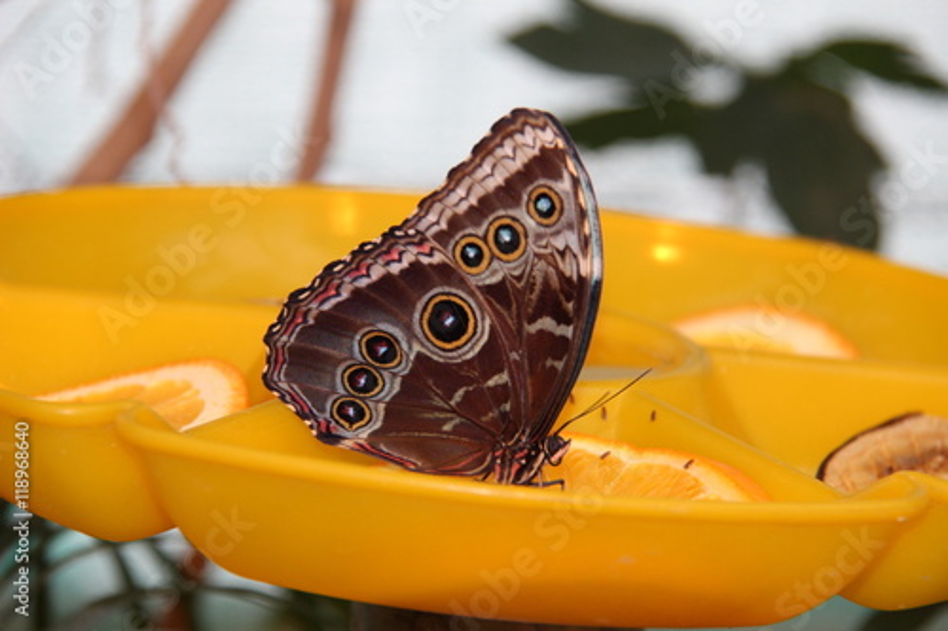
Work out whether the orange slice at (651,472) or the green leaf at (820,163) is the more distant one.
The green leaf, it's more distant.
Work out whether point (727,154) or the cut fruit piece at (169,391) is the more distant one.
Point (727,154), it's more distant.
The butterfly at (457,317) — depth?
About 51.0 centimeters from the camera.
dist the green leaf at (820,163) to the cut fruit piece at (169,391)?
Around 46.7 centimeters, point to point.
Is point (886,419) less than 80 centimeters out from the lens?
Yes.
